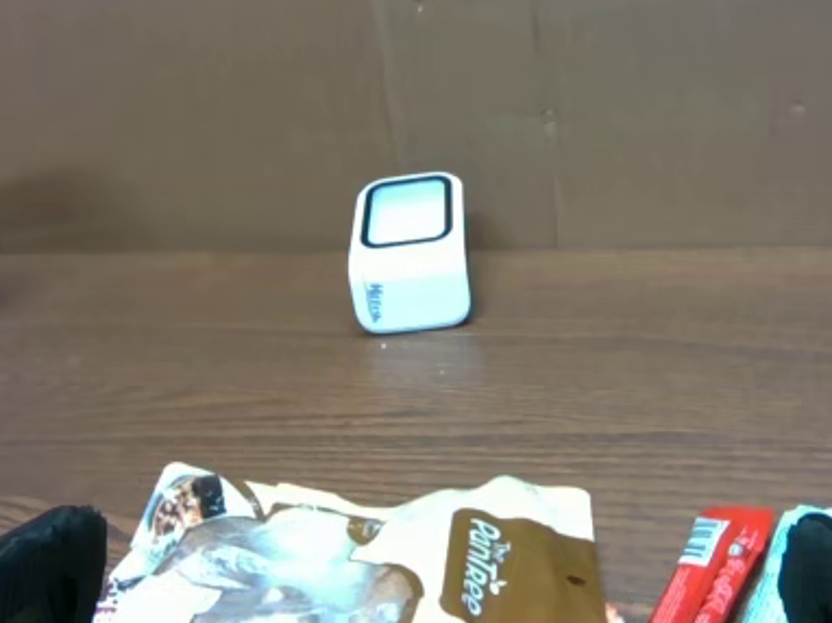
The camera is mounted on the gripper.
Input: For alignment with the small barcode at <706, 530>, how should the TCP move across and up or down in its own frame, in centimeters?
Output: Go 11.5 cm right and 15.9 cm down.
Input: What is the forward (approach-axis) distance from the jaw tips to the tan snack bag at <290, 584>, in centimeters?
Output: About 15.4 cm.
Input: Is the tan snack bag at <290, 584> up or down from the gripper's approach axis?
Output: Move down.
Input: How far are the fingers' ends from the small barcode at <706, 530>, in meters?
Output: approx 0.260 m
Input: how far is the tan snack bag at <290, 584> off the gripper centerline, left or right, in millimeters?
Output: Close to 69 mm left.
